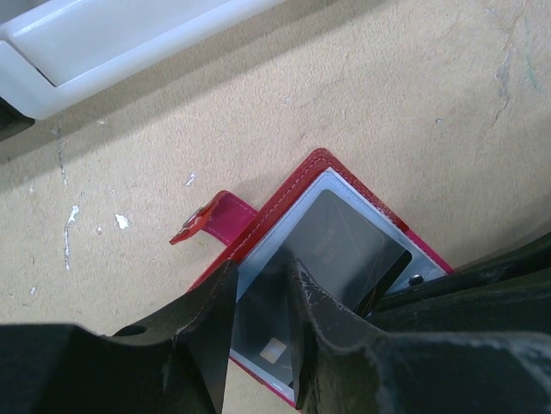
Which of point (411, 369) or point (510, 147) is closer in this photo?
point (411, 369)

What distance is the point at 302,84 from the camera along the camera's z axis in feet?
0.487

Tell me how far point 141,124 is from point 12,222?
0.242 feet

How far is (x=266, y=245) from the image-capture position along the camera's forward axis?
5.91 inches

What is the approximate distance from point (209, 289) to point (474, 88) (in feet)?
0.480

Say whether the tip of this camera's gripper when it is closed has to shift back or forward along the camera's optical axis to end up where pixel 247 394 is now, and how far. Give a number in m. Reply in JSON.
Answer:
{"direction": "forward", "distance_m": 0.018}

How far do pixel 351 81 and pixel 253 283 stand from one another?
0.101 metres

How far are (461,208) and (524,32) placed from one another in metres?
0.084

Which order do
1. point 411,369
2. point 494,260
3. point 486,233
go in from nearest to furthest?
1. point 411,369
2. point 494,260
3. point 486,233

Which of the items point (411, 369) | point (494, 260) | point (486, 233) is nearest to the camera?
point (411, 369)

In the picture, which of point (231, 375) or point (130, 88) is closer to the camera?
point (130, 88)

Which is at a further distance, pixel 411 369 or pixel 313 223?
pixel 313 223

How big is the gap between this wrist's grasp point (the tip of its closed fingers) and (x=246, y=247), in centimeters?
1.1

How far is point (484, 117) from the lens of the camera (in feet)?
0.508

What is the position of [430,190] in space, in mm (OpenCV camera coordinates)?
(71, -9, 158)

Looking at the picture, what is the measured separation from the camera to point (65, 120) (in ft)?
0.474

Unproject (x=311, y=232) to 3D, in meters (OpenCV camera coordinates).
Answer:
(0.014, 0.010, 0.151)

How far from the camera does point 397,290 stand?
158 mm

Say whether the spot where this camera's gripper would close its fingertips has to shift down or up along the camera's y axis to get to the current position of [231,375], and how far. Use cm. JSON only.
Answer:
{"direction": "down", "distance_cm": 5.7}

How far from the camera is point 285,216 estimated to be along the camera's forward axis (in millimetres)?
150

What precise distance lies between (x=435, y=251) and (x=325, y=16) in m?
0.120

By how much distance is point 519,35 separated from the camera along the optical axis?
15.1 centimetres

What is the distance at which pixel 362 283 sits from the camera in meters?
0.156

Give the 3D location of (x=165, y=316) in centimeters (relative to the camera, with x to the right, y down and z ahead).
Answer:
(-2.8, 2.6, 8.2)

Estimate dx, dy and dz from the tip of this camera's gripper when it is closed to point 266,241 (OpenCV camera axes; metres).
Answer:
(0.002, -0.011, 0.002)

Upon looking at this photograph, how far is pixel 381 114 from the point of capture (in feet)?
0.499
